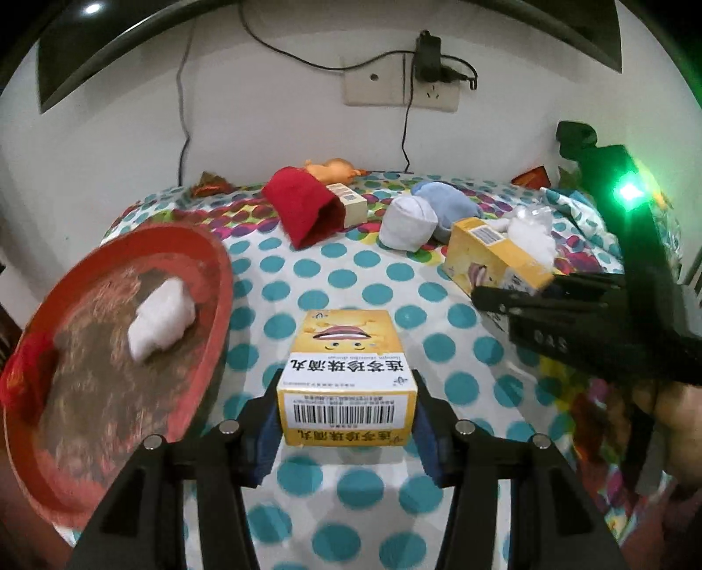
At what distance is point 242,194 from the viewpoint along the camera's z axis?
0.364 meters

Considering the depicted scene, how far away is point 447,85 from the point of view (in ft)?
0.900

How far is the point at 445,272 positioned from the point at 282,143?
1.017ft

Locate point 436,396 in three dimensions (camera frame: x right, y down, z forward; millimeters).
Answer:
(56, 58, 154)

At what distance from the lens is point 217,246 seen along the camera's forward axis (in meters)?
0.206

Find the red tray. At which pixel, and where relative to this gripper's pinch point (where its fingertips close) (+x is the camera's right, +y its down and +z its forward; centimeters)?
(210, 280), offset (-12.7, -5.5, 10.0)

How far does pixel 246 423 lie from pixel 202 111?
43.8 centimetres

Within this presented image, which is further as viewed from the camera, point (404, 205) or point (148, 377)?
point (404, 205)

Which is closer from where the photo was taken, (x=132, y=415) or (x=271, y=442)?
(x=271, y=442)

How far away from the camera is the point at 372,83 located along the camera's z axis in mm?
283

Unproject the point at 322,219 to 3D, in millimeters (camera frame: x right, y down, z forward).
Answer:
(-24, -85, 268)

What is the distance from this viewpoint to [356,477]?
12.3 centimetres

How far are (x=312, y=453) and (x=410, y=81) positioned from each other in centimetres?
43.2

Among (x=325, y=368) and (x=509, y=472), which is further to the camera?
(x=325, y=368)

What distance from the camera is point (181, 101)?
0.270 m

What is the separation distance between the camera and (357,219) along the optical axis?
27.5cm

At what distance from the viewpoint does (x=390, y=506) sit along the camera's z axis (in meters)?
0.110

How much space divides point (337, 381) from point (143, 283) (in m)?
0.268
